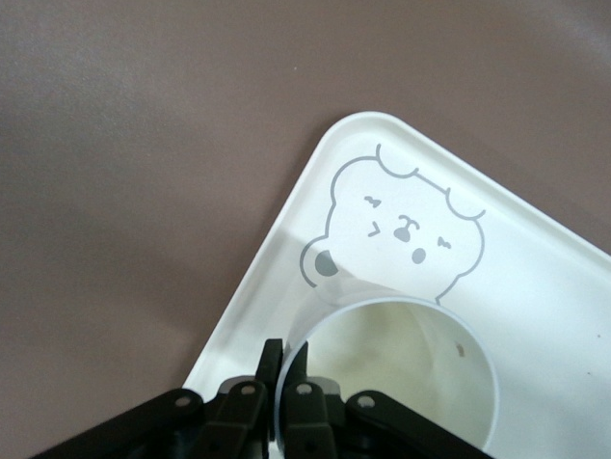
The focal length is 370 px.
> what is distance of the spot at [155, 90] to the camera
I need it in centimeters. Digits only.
20.1
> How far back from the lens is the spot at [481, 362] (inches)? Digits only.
5.6
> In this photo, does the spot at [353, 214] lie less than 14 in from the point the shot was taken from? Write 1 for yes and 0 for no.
1
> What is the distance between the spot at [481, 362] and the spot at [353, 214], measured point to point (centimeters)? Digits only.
10.2
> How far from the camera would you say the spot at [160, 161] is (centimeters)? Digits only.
20.4
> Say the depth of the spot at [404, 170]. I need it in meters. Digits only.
0.216
